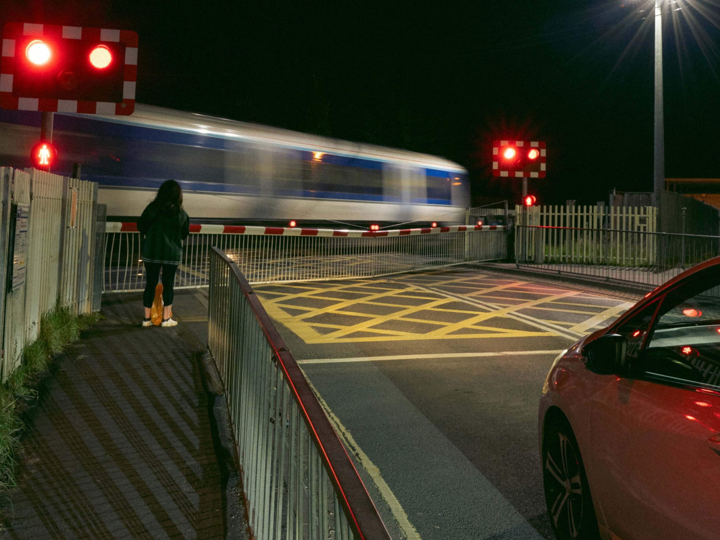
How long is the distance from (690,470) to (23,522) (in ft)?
9.59

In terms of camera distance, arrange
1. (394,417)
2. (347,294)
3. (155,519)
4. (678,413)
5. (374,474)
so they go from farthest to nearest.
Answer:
(347,294), (394,417), (374,474), (155,519), (678,413)

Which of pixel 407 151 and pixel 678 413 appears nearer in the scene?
pixel 678 413

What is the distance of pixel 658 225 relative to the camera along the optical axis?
52.6ft

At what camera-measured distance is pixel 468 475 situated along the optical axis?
4.00 metres

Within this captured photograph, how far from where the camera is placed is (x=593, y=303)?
11336mm

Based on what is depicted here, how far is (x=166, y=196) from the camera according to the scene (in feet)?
25.7

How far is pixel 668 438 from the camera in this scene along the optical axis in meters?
2.34

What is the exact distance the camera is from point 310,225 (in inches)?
848

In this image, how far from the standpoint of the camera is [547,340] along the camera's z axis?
8038 millimetres

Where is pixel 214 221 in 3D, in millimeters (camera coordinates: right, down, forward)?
(-4078, -1359, 18924)

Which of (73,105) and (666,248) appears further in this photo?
(666,248)

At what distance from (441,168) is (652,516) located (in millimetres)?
24895

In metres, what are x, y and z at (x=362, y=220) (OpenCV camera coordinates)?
(0.08, -1.70, 23.21)

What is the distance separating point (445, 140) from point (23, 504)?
45.6 m

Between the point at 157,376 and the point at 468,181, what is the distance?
24657 mm

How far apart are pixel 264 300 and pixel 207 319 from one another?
235 cm

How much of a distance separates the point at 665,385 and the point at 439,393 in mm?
3350

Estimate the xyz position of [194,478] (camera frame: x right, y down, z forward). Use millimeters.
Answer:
(-922, 1158, 3756)

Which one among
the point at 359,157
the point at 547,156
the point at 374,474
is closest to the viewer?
the point at 374,474

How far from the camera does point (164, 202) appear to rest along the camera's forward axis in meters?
7.83

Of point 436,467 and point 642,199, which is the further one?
point 642,199

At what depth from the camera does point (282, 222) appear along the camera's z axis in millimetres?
20448
